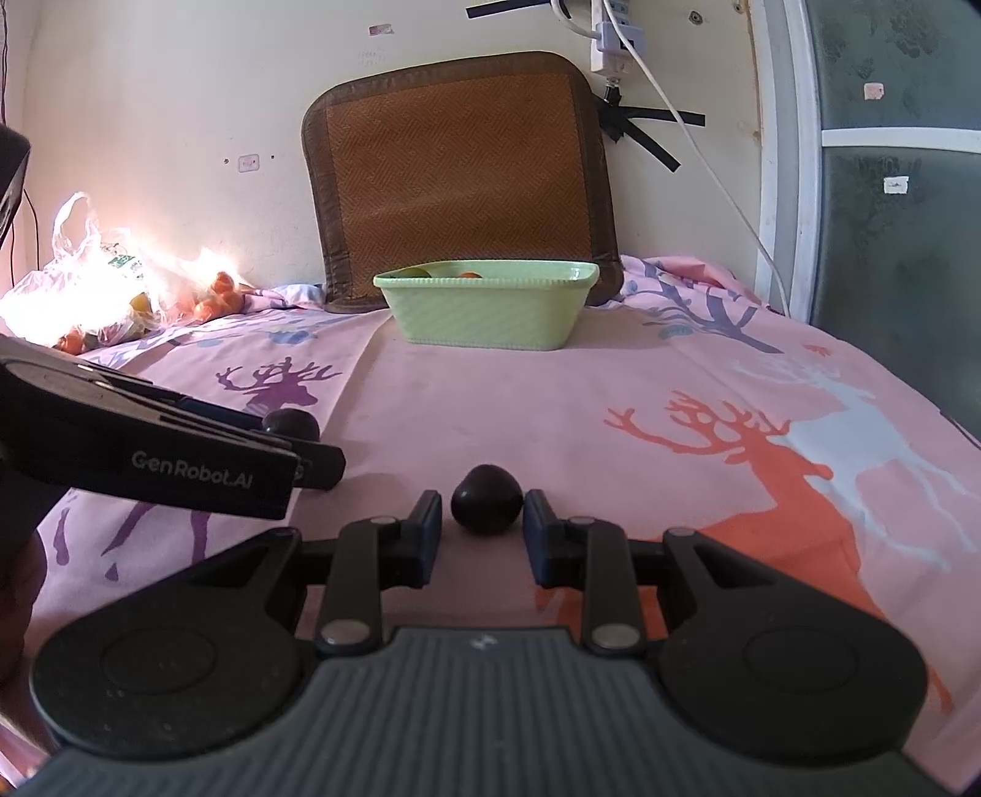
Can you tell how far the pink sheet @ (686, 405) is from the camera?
Roughly 23.8 centimetres from the viewpoint.

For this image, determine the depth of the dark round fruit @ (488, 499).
About 14.0 centimetres from the camera.

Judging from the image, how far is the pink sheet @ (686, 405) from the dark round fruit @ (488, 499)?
approx 15.2 centimetres

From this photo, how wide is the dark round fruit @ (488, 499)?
I'd say 2.1 centimetres.

